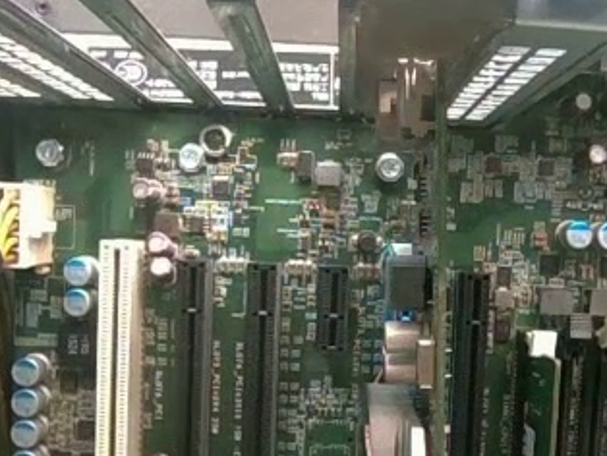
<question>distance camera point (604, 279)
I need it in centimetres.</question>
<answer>22.3 centimetres</answer>
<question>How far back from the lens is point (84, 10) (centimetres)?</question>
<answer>13.7 centimetres</answer>
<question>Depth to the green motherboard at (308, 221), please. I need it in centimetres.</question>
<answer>22.8 centimetres</answer>
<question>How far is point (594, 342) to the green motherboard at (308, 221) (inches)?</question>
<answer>3.6 inches</answer>
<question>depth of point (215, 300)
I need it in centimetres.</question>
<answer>22.8 centimetres</answer>
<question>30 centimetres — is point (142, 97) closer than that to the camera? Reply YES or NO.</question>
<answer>YES</answer>
